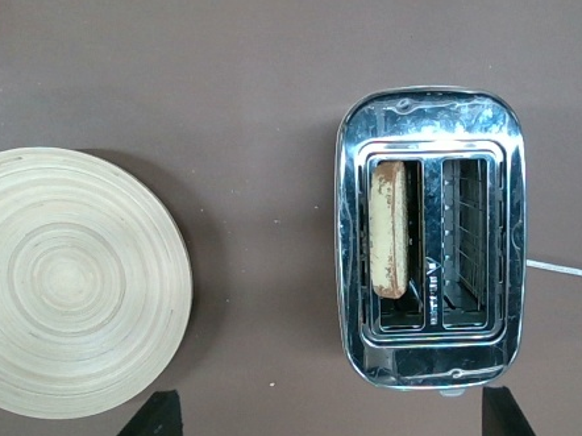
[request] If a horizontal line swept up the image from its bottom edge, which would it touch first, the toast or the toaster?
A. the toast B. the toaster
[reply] B
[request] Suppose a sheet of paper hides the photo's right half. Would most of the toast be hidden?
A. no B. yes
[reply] B
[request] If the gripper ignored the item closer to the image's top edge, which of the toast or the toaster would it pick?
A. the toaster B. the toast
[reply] A
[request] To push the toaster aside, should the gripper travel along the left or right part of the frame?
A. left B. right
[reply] B
